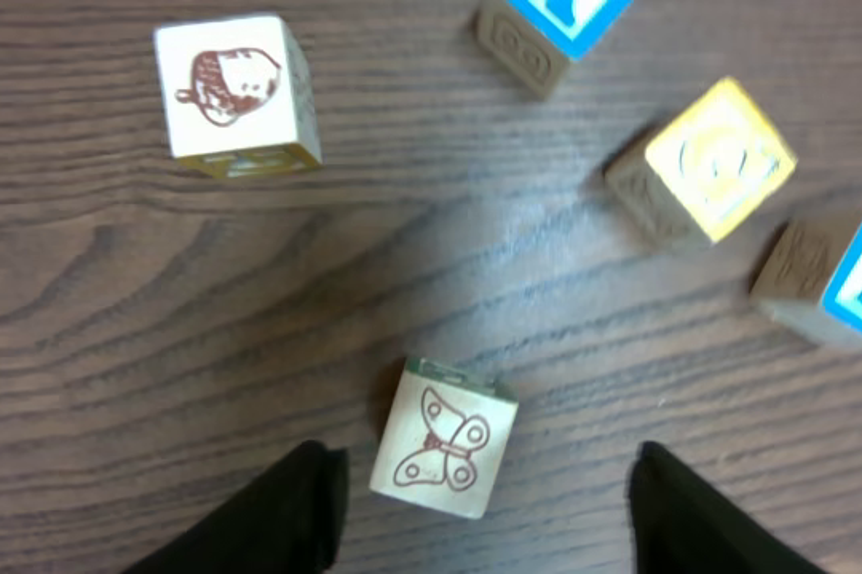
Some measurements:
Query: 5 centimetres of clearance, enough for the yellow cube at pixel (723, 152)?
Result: Yes.
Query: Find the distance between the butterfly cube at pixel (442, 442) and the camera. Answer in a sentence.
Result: That's 12.5 centimetres.
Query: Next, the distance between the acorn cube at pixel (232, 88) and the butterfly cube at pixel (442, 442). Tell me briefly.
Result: Roughly 9.7 centimetres in a straight line.
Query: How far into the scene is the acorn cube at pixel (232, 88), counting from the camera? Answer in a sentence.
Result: It's about 12.0 centimetres away.
